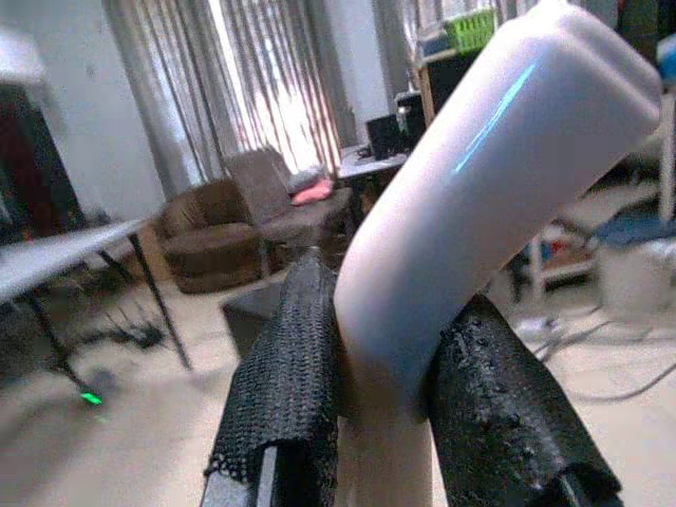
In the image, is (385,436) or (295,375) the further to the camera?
(385,436)

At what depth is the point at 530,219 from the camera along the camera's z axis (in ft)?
0.224

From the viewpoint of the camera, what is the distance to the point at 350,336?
0.073 metres

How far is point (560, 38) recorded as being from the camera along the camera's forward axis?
6.2 centimetres

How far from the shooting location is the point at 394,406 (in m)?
0.076

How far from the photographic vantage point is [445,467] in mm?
65

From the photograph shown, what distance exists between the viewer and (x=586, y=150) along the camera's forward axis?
0.212 feet

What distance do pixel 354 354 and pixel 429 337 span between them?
13mm

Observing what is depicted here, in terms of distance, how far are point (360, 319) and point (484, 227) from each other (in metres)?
0.025

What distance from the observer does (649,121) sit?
0.212ft

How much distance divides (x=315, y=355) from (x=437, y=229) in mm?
27

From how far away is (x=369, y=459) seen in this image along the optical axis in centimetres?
8.4

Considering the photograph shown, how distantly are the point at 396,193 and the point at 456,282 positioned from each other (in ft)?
0.058

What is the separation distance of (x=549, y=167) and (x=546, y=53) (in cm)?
1.6

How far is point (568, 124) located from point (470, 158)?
0.015 meters

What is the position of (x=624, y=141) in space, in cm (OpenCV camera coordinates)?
(4.4, -1.7, 6.6)

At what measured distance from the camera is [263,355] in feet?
0.209

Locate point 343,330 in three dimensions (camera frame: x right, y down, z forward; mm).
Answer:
(1, 13, 73)

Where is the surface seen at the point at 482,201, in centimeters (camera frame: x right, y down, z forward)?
(2.2, -0.8, 6.5)
